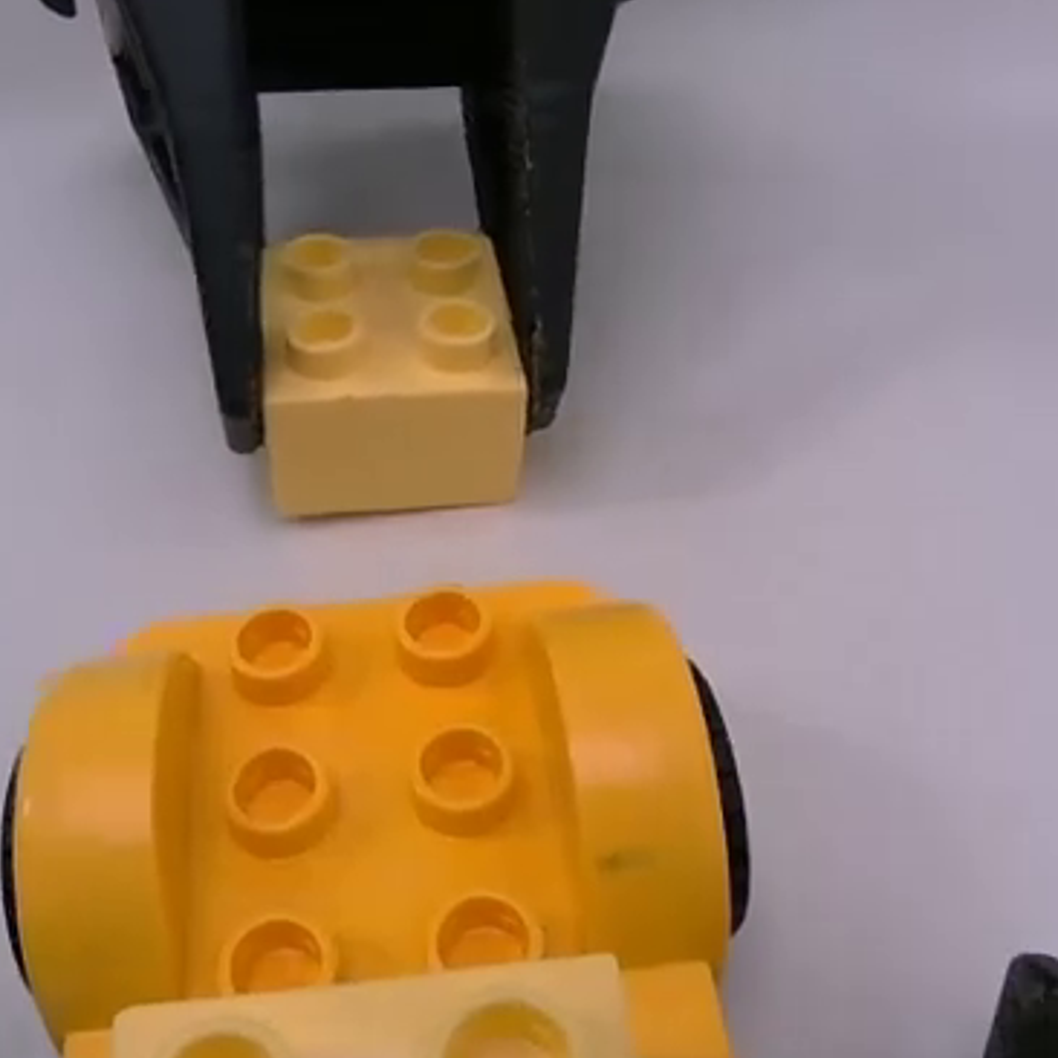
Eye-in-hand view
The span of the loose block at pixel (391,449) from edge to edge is 3 cm.
